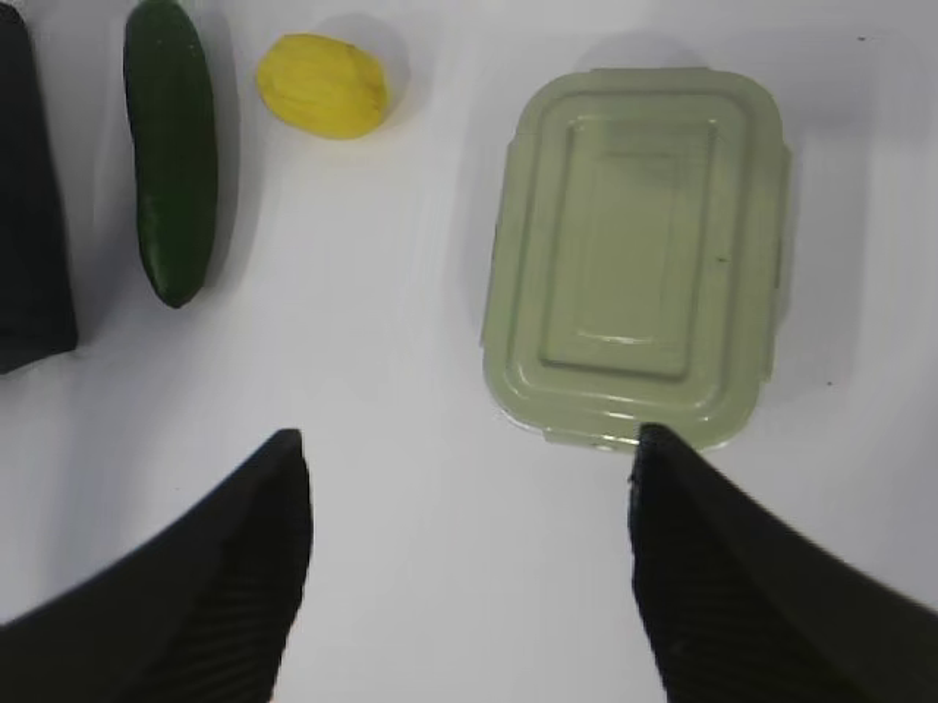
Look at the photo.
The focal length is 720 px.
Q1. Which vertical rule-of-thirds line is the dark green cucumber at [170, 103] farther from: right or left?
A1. right

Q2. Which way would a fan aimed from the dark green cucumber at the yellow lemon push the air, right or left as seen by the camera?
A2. right

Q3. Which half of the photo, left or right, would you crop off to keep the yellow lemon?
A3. right

